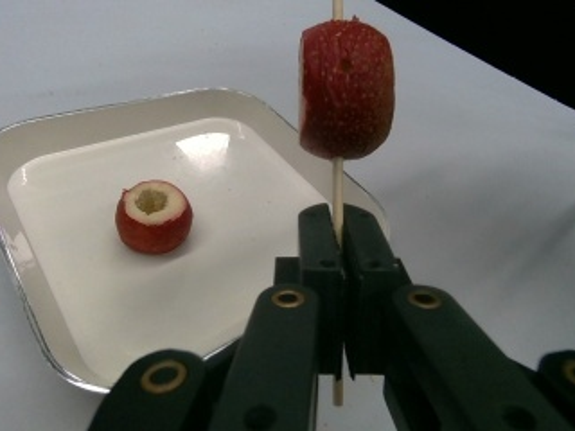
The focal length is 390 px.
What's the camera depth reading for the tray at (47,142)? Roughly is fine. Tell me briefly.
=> 20 cm or so.
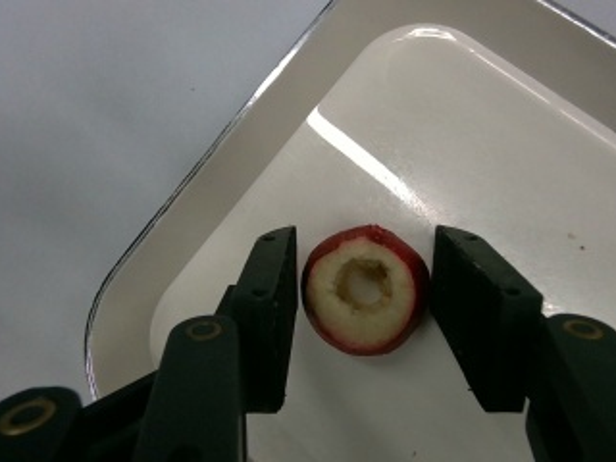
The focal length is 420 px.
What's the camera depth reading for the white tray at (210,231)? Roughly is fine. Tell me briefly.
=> 13 cm or so.
